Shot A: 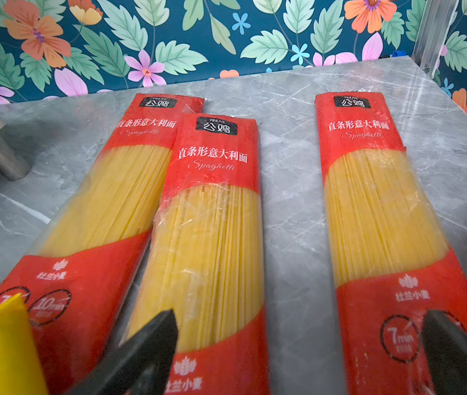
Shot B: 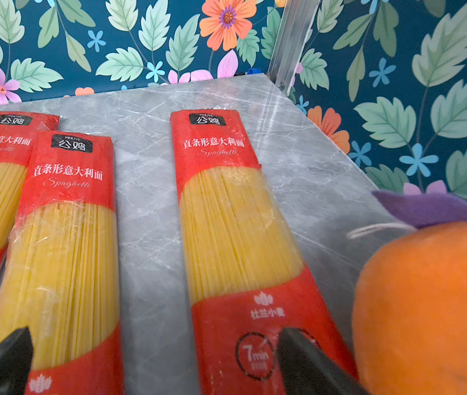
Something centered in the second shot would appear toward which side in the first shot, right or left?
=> right
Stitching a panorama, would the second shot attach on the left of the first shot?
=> no
